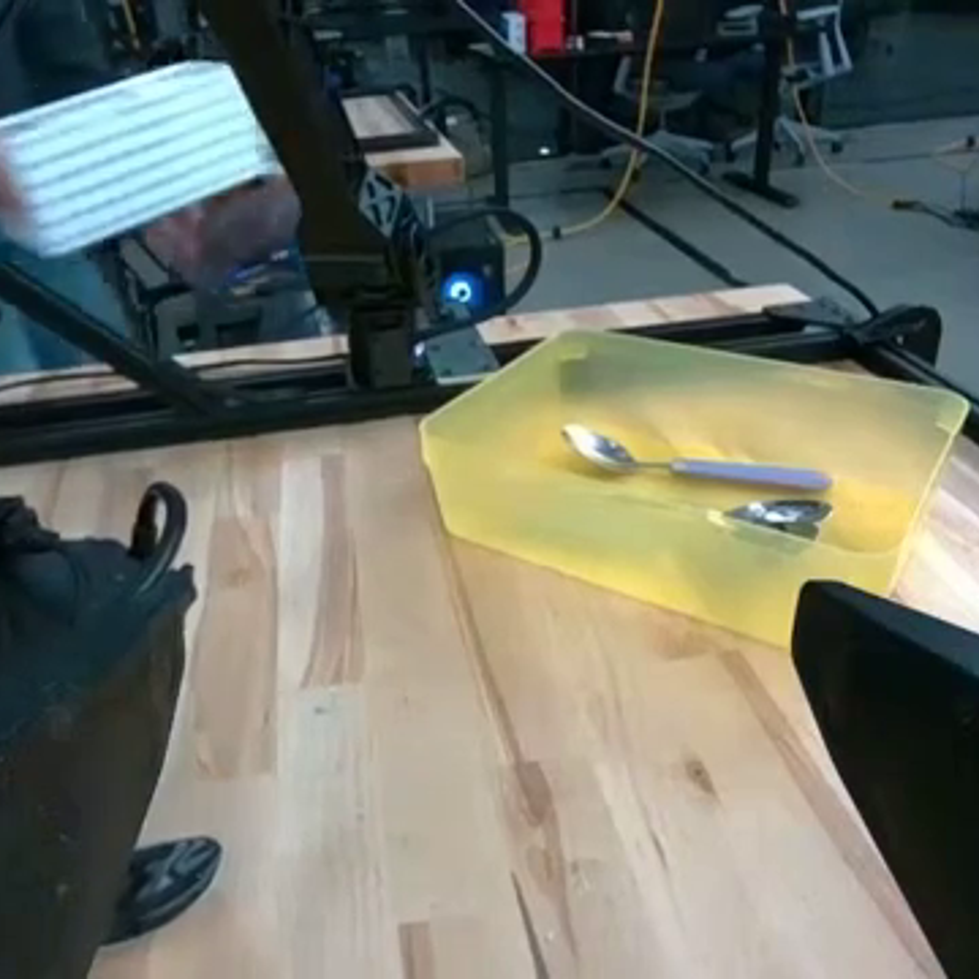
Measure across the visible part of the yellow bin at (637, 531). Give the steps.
Physical span ≈ 27.6 cm
Edge pixels: (423, 433), (915, 527)
Apparent span = √((915 − 423)² + (527 − 433)²) = 501 px
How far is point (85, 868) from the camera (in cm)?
8.3
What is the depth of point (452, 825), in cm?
34.7
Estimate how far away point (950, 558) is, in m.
0.467
